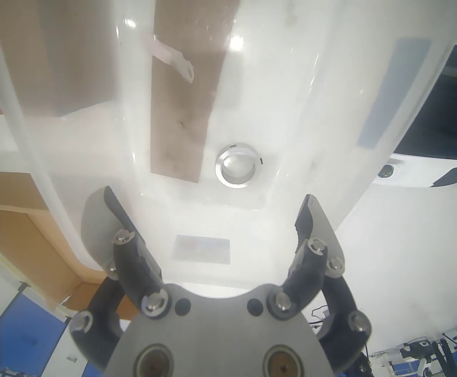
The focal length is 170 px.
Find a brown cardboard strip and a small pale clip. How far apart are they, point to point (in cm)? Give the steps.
Brown cardboard strip: pixel (185, 106), depth ~ 16.2 cm
Small pale clip: pixel (174, 63), depth ~ 14.2 cm
Difference in the image plane ~ 2.9 cm
Depth difference = 16.2 - 14.2 = 2.0 cm
Straight-line distance = sqrt(difference in the image plane**2 + depth difference**2) = sqrt(2.9**2 + 2.0**2) = 3.5 cm
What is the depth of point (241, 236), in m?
0.202
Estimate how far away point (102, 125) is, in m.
0.154
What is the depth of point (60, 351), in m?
2.898
